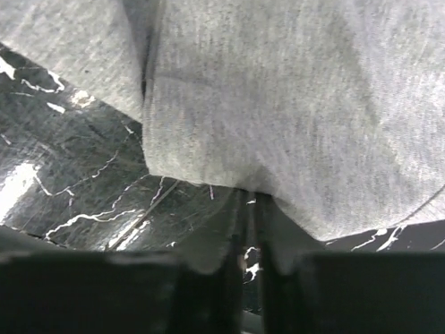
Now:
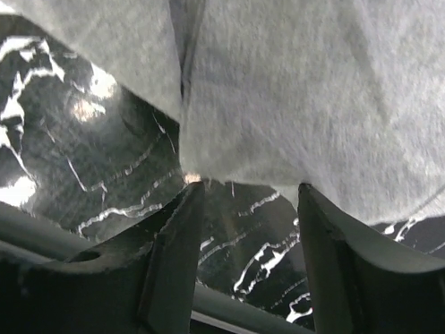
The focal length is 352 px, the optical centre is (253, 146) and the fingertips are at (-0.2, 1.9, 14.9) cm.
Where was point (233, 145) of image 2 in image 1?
[204, 148]
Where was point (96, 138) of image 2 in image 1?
[57, 140]
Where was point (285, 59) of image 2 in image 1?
[261, 54]
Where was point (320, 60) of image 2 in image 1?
[301, 54]
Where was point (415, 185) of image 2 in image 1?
[407, 191]
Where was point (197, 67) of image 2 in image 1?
[161, 63]
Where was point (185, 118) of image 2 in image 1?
[148, 118]
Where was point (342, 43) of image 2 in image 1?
[324, 35]
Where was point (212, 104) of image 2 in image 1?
[179, 103]
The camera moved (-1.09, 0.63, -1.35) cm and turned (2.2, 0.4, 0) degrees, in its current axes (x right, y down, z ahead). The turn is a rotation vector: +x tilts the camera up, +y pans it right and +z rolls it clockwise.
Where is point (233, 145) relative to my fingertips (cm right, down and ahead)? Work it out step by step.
In image 1: (204, 148)
Lens distortion: small
Corrected for the turn = (204, 148) rotated by (-2.2, -0.4, 0) degrees = (201, 162)
Parallax in x = 201 - 233 = -32 px
Pixels from centre = 201 - 253 = -52 px
Depth = (focal length * move right - pixels from centre * move ahead) / parallax = (352 * (-1.09) - (-52) * (-1.35)) / (-32) = (-383.68 - 70.2) / (-32) = -453.88 / (-32) = 14.2 cm
Right of the camera = (x - centre x) * depth / focal length = (233 - 253) * 14.2 / 352 = -0.8 cm
Down from the camera = (y - centre y) * depth / focal length = (145 - 146) * 14.2 / 352 = 0.0 cm
From the fingertips = (right, down, depth) - fingertips = (-0.8, 0.0, 14.2) - (-0.2, 1.9, 14.9) = (-0.6, -1.9, -0.7) cm
Between the fingers? no
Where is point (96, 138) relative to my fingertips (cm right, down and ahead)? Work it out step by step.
In image 1: (57, 140)
Lens distortion: small
Corrected for the turn = (57, 140) rotated by (-2.2, -0.4, 0) degrees = (54, 154)
Parallax in x = 54 - 96 = -42 px
Pixels from centre = 54 - 253 = -199 px
Depth = (focal length * move right - pixels from centre * move ahead) / parallax = (352 * (-1.09) - (-199) * (-1.35)) / (-42) = (-383.68 - 268.65) / (-42) = -652.33 / (-42) = 15.5 cm
Right of the camera = (x - centre x) * depth / focal length = (96 - 253) * 15.5 / 352 = -6.9 cm
Down from the camera = (y - centre y) * depth / focal length = (138 - 146) * 15.5 / 352 = -0.4 cm
From the fingertips = (right, down, depth) - fingertips = (-6.9, -0.4, 15.5) - (-0.2, 1.9, 14.9) = (-6.7, -2.3, 0.6) cm
Between the fingers? no
